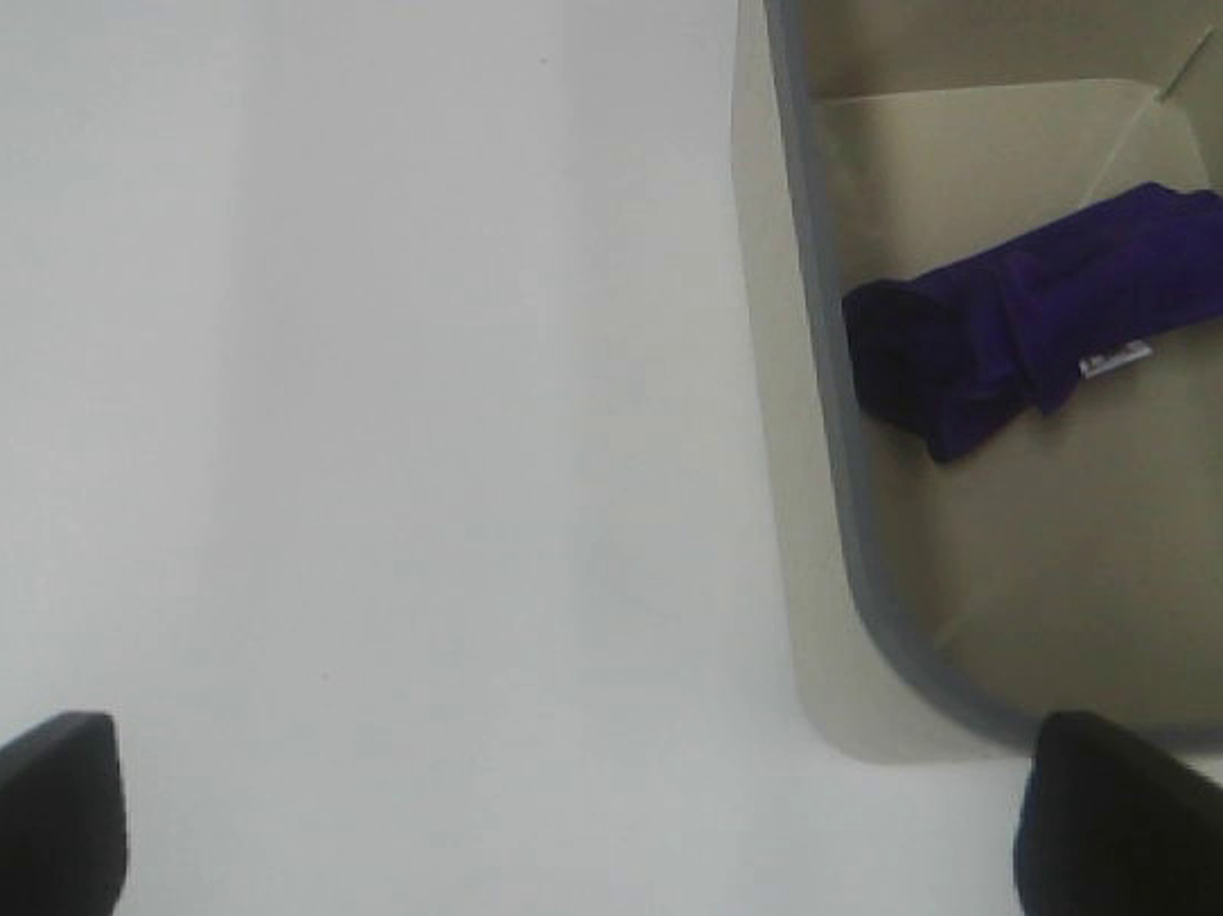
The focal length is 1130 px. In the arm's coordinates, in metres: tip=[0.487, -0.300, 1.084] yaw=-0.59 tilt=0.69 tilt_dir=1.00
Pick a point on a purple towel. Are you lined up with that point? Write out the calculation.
Purple towel: pixel (1048, 316)
Going straight down, the gripper lands at: (563, 859)
Offset right in the picture ≈ 0.174 m
Offset up in the picture ≈ 0.185 m
Picture right, in the arm's axes = (cos(yaw), sin(yaw)) = (cos(-0.59), sin(-0.59)) = (0.831, -0.556)
Picture up, in the arm's axes = (-sin(yaw), cos(yaw)) = (0.556, 0.831)
Move = offset right × picture right + offset up × picture up = 0.174 × (0.831, -0.556) + 0.185 × (0.556, 0.831) = (0.247, 0.057) m
New position = tip + move = (0.487, -0.300) + (0.247, 0.057) = (0.734, -0.243) m
Distance to move = √(0.247² + 0.057²) = 0.253 m
Lined up (within 0.02 m)? 0.253 ≥ 0.02, so no
